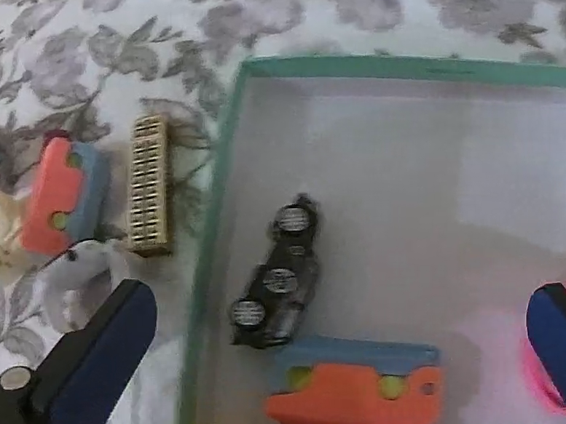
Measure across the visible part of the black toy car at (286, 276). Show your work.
Actual span ≈ 2.6 cm
Edge pixels: (260, 264), (314, 290)
Span in pixels = √((314 − 260)² + (290 − 264)²) = 60 px
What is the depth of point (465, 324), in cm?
19.3
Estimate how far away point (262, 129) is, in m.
0.248
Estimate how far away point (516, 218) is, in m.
0.216
